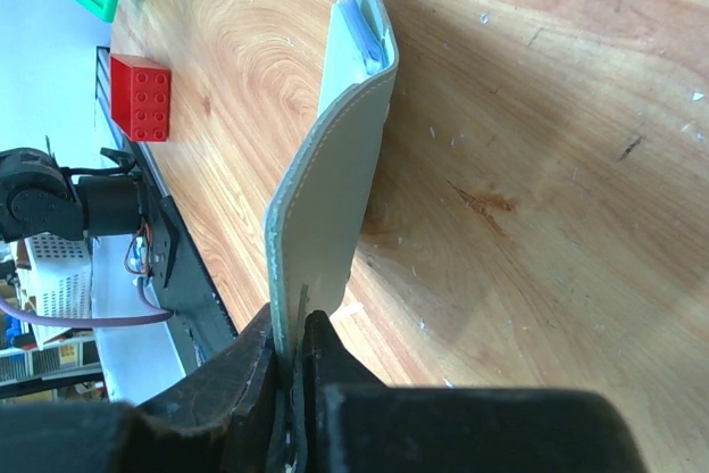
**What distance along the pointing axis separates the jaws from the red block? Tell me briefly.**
About 30 cm, forward only.

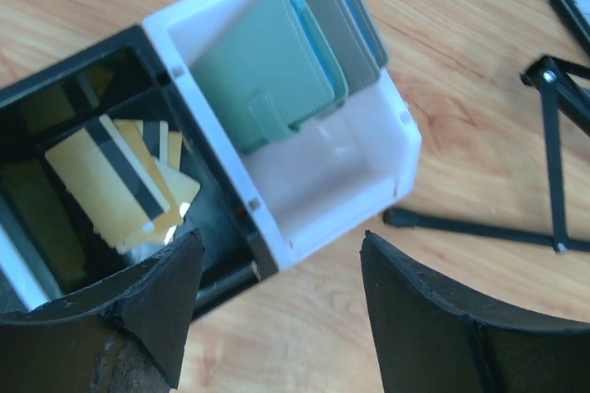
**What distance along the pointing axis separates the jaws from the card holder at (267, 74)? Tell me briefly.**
About 13 cm, forward only.

